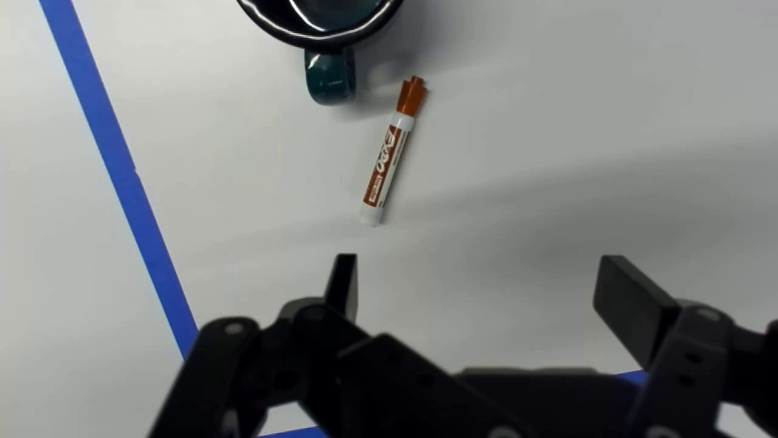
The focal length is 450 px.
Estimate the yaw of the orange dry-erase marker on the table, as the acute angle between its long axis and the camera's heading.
About 15 degrees.
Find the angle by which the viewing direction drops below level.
About 73 degrees.
